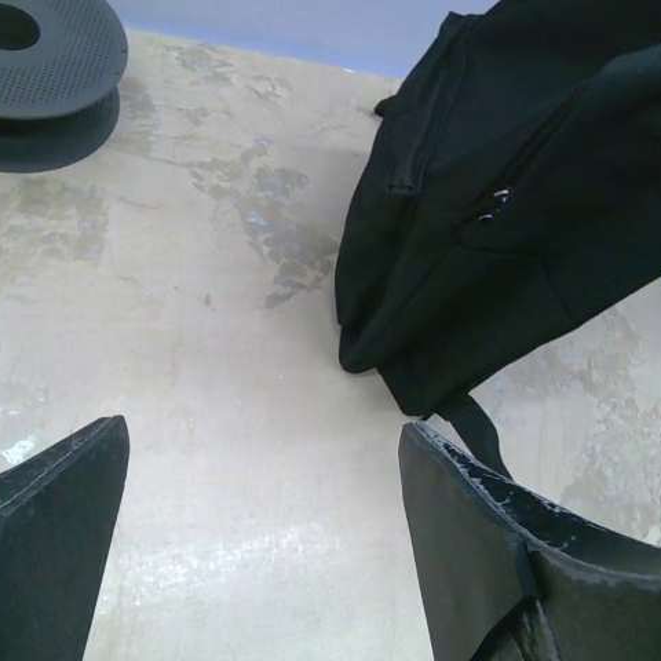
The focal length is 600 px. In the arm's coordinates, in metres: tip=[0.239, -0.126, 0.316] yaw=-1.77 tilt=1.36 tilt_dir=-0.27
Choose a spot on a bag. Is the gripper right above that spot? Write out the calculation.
Bag: pixel (557, 181)
Spot straight below the gripper: (126, 579)
Gap right in the picture ≈ 0.179 m
Gap up in the picture ≈ 0.182 m
Picture right, in the arm's axes = (cos(yaw), sin(yaw)) = (cos(-1.77), sin(-1.77)) = (-0.198, -0.980)
Picture up, in the arm's axes = (-sin(yaw), cos(yaw)) = (0.980, -0.198)
Move = gap right * picture right + gap up * picture up = 0.179 * (-0.198, -0.980) + 0.182 * (0.980, -0.198) = (0.143, -0.211) m
Target = tip + move = (0.239, -0.126) + (0.143, -0.211) = (0.382, -0.337) m
Distance to move = sqrt(0.143^2 + (-0.211)^2) = 0.255 m
Lined up (within 0.02 m)? 0.255 >= 0.02, so no
